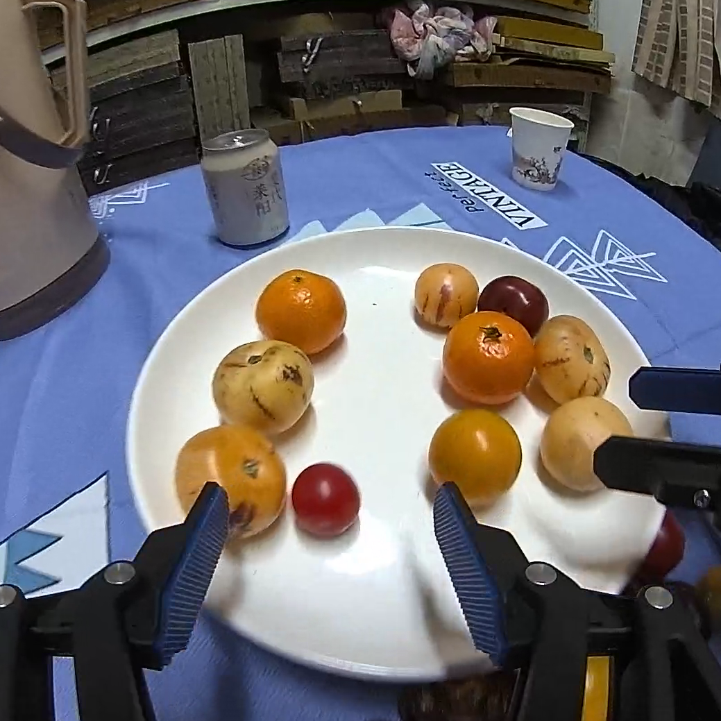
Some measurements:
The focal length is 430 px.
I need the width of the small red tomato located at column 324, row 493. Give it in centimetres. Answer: I'd put it at 2.5cm.
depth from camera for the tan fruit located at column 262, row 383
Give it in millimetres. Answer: About 174mm from the camera.
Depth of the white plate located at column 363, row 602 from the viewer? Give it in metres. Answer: 0.145m.
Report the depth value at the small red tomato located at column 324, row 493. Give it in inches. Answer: 6.0in from the camera.
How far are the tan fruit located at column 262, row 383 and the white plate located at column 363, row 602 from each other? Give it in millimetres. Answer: Looks like 96mm.
